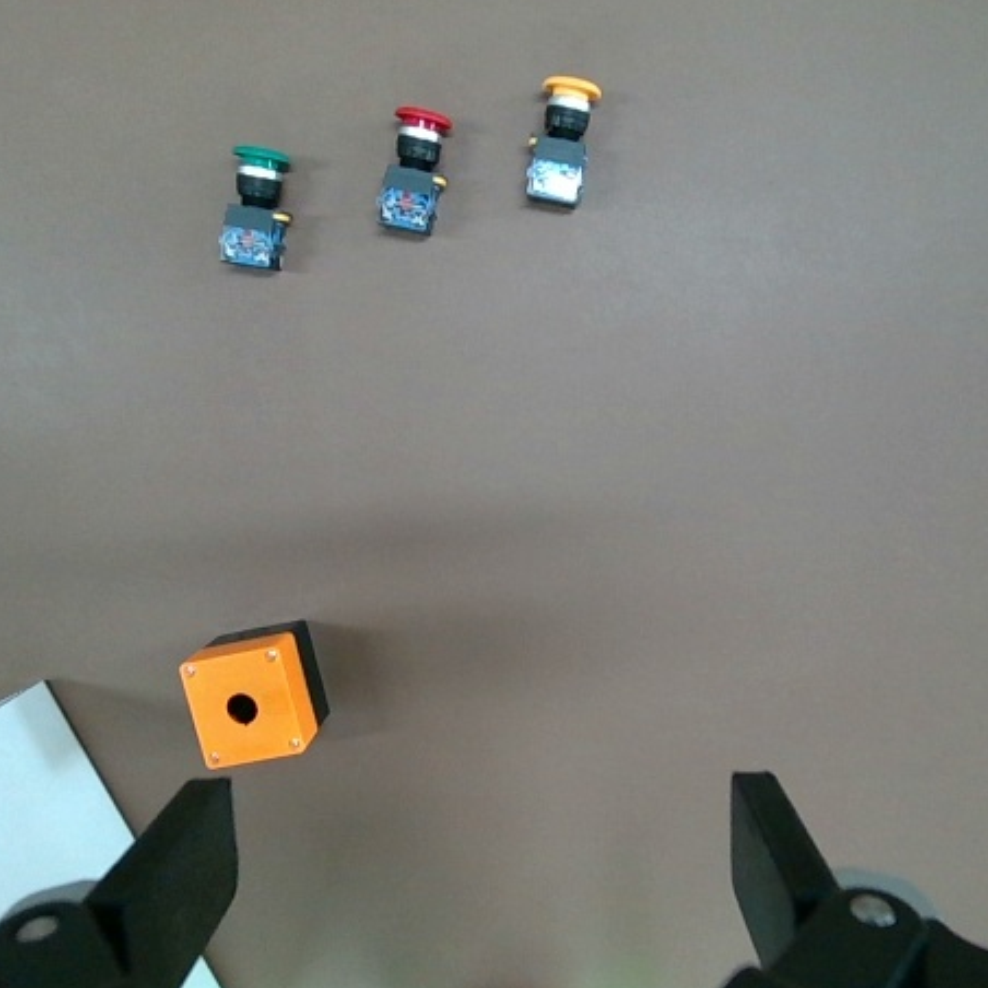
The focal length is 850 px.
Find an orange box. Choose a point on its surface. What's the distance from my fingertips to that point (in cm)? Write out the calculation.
Where the fingertips would meet: pixel (482, 790), depth ≈ 16.4 cm
Orange box: pixel (254, 687), depth ≈ 57.5 cm
Ahead = object depth - fingertip depth = 57.5 - 16.4 = 41.1 cm
Right of the fingertips ≈ -18.3 cm
Down from the fingertips ≈ 8.0 cm
Straight-line distance = sqrt(ahead^2 + right^2 + down^2) = sqrt(41.1^2 + (-18.3)^2 + 8.0^2) = 45.7 cm
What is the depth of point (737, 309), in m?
0.591
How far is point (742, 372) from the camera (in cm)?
59.7
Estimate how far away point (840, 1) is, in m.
0.560
